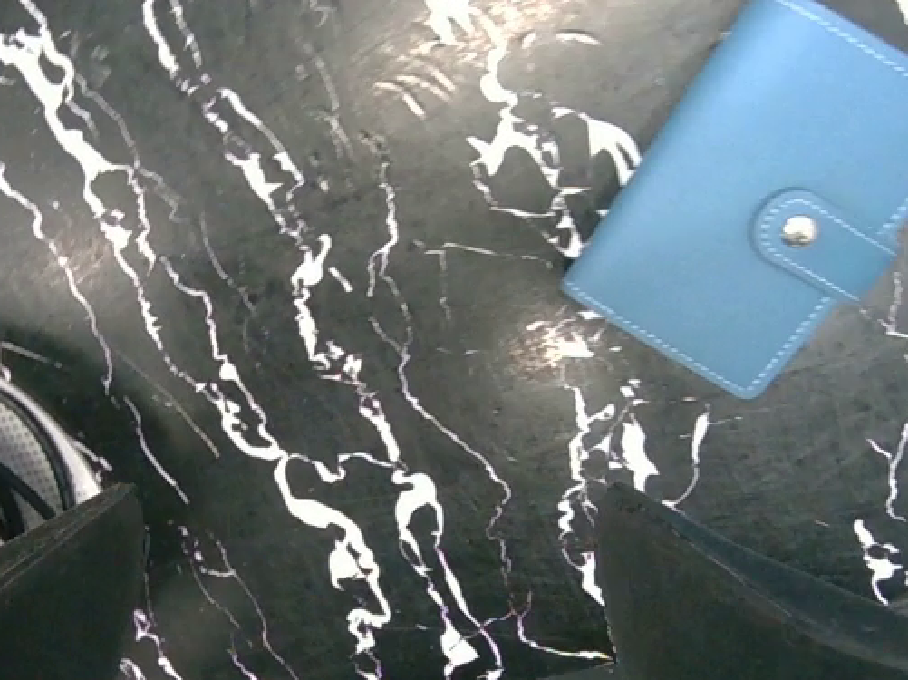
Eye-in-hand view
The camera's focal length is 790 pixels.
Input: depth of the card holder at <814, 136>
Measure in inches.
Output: 8.9 in.
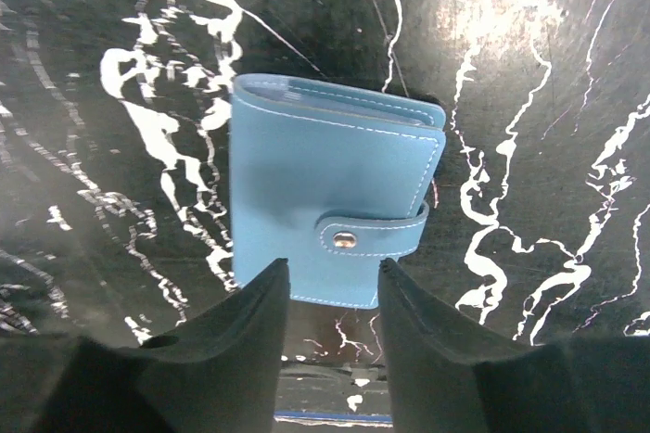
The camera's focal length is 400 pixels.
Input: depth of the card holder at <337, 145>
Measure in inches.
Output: 5.5 in.
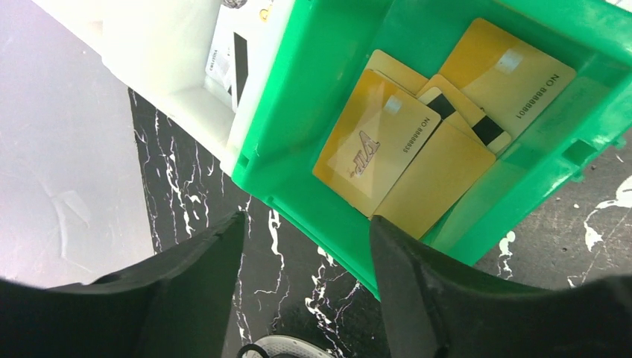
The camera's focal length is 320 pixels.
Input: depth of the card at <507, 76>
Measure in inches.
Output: 6.3 in.
